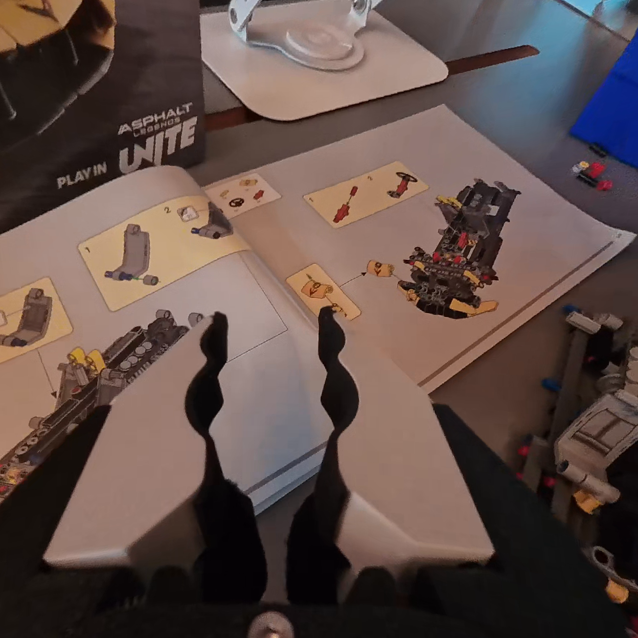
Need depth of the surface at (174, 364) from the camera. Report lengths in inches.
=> 4.1 inches
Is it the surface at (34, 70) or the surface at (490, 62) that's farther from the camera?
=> the surface at (490, 62)
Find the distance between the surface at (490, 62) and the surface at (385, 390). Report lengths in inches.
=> 19.2 inches
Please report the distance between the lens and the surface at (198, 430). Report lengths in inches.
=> 3.2 inches
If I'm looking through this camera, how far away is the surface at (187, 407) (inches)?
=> 3.5 inches
